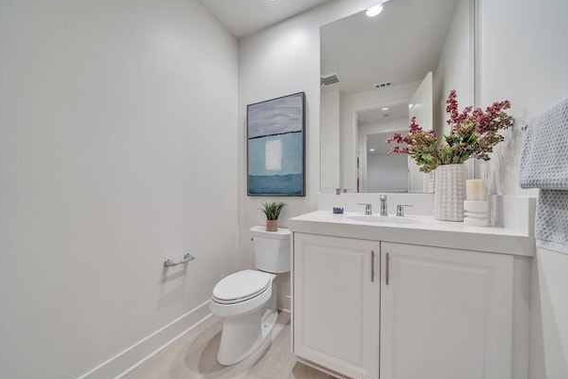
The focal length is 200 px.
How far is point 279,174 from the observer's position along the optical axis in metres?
1.74

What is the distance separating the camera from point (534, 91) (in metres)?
0.71

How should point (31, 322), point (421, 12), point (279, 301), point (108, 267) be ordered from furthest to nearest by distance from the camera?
point (279, 301), point (421, 12), point (108, 267), point (31, 322)

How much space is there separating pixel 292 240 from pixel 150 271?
3.07 feet

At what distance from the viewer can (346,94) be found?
1.54m

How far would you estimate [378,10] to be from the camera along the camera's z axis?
1.40m

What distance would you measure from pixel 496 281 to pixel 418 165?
0.70 m

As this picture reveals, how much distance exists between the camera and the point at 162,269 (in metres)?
1.34

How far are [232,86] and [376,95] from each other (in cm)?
128

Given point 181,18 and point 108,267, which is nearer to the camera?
point 108,267

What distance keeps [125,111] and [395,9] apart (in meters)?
1.83

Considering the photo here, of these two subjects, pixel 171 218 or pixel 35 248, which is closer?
pixel 35 248

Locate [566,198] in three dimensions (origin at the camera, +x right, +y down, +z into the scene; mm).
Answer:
(725, 25, 504)

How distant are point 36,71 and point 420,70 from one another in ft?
6.52

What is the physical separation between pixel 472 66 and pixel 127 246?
2.22 meters

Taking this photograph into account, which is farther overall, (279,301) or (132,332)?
(279,301)

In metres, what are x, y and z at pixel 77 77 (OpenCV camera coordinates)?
(-0.99, -0.53, 1.00)

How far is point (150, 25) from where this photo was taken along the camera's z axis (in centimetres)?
132

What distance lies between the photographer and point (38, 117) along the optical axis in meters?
0.88

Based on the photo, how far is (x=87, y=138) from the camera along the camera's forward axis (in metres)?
1.03

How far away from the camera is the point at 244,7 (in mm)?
1647

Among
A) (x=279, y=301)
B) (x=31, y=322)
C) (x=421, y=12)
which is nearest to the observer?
(x=31, y=322)

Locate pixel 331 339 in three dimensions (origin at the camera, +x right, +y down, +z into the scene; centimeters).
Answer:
(24, 76, 100)
